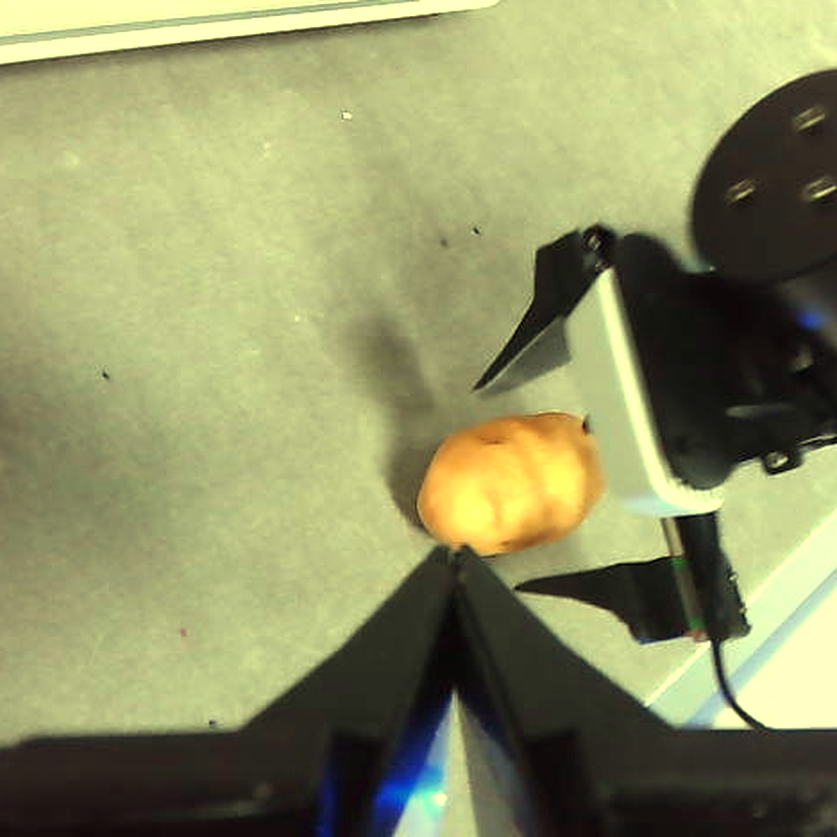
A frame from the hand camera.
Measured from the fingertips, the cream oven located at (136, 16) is 34.2 centimeters away.
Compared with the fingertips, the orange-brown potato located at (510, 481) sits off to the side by 2.4 centimeters to the right.
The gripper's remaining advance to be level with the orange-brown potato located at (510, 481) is 20.7 centimeters.
